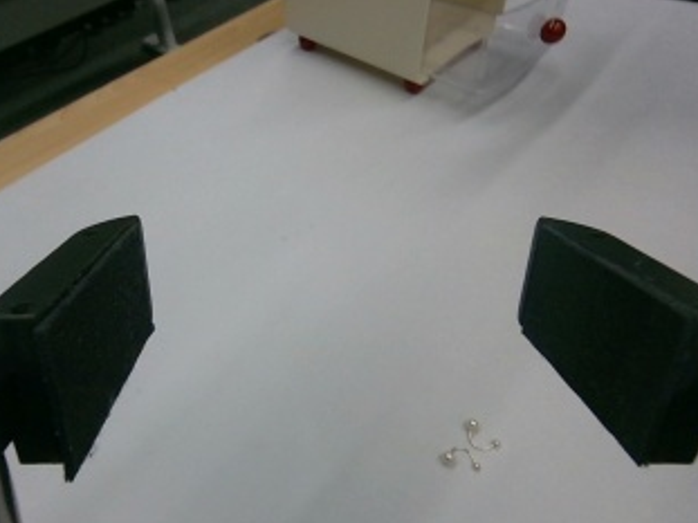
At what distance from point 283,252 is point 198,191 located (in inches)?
3.46

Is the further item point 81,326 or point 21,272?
point 21,272

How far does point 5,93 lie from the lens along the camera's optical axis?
1.654 metres

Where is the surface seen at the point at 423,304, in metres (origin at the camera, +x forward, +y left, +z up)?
(0.276, -0.040, -0.024)

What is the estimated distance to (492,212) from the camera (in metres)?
0.323

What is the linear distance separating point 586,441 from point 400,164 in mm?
207

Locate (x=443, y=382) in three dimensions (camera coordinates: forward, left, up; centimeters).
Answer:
(24.6, -4.6, -6.0)

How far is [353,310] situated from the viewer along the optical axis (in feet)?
0.892

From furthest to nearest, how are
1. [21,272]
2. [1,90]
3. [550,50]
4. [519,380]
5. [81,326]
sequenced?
[1,90], [550,50], [21,272], [519,380], [81,326]

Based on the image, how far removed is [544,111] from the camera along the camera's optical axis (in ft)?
1.298

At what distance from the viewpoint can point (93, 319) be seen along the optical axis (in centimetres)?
7.6

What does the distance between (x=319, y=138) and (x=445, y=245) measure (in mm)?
138

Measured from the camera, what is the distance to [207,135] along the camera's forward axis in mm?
379

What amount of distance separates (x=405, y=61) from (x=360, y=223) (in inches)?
6.10

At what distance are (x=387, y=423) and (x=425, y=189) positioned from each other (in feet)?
0.546

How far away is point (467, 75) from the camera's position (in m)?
0.431

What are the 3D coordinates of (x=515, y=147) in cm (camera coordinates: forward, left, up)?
(36.6, -11.9, 8.3)

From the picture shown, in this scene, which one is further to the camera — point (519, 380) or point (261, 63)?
point (261, 63)

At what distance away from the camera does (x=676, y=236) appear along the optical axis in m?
0.311

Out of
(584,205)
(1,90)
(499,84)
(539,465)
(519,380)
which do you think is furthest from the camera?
(1,90)

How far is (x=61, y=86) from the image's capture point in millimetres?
1676

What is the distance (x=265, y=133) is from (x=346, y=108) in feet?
0.232

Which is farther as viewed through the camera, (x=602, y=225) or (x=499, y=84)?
(x=499, y=84)
